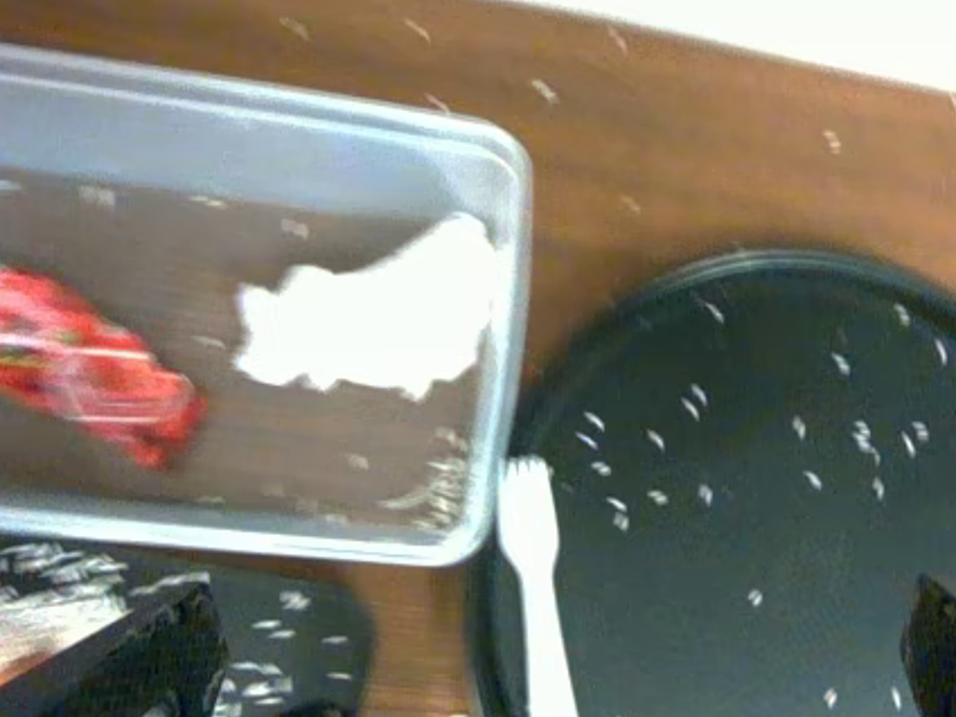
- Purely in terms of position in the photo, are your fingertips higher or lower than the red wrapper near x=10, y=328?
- Lower.
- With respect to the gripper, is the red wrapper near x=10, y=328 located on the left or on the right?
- Left.
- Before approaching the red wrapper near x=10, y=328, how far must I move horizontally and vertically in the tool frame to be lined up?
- Left: 27.7 centimeters / down: 7.1 centimeters.
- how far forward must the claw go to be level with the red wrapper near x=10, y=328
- 25.7 centimeters.
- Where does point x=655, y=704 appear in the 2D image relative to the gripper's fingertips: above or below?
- Below.
